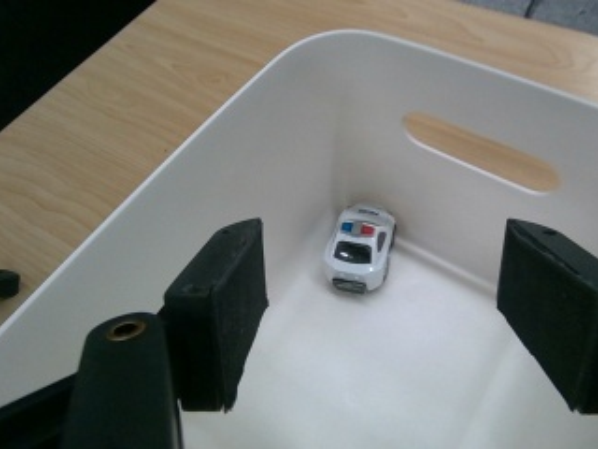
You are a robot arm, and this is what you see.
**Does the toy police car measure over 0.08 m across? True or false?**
False.

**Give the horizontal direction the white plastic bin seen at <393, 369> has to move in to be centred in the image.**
left

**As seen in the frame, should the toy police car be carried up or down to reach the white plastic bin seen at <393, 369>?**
down

